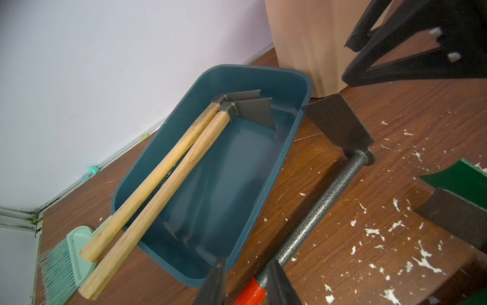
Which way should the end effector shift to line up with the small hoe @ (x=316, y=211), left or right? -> Right for the small hoe @ (x=316, y=211).
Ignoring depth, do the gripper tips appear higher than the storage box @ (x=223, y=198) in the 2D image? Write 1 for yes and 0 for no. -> 0.
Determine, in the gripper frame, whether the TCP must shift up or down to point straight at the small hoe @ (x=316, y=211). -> You'd move down.
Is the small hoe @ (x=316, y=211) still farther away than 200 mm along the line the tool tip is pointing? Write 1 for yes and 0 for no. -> 0
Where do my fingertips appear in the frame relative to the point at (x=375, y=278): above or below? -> In the frame, the fingertips are above the point at (x=375, y=278).
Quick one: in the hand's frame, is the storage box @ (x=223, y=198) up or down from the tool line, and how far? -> It's 100 mm down.
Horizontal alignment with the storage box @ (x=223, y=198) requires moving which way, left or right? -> I'm going with left.
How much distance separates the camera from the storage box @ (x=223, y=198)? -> About 309 mm.
